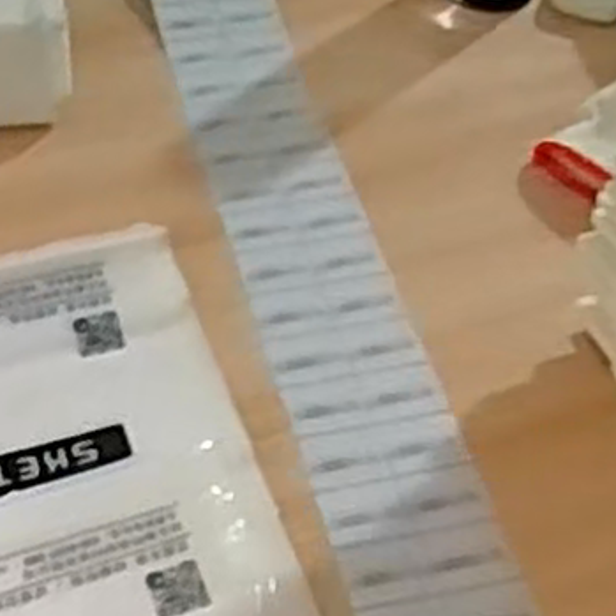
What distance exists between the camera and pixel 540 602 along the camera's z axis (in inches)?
23.76

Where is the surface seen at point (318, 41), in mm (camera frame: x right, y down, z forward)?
(7, -176, 856)

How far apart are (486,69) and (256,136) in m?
0.17

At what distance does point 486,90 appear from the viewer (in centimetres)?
84.1

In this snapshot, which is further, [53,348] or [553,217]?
[553,217]

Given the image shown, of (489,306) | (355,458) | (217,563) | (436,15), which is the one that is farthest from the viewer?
(436,15)

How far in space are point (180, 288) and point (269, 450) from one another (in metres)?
0.11

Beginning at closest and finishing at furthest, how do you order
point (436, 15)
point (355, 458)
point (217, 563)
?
1. point (217, 563)
2. point (355, 458)
3. point (436, 15)

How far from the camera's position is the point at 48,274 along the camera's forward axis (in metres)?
0.68

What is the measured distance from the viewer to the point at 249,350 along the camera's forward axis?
2.158 ft

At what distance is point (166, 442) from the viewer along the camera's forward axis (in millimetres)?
614

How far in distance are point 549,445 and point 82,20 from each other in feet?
1.34

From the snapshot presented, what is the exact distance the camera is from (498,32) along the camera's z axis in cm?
86.0

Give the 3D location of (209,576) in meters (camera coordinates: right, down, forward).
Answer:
(-0.043, 0.116, 0.562)

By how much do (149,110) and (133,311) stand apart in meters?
0.17

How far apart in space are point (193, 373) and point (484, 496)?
0.15 m

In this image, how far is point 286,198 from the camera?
0.74 meters

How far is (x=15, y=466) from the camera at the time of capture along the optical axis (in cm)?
60.5

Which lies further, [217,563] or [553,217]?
[553,217]

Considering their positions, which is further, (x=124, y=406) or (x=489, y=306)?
(x=489, y=306)

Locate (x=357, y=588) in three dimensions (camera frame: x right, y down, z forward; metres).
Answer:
(0.022, 0.124, 0.577)

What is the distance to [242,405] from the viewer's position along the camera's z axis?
0.63 metres

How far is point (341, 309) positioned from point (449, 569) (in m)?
0.16
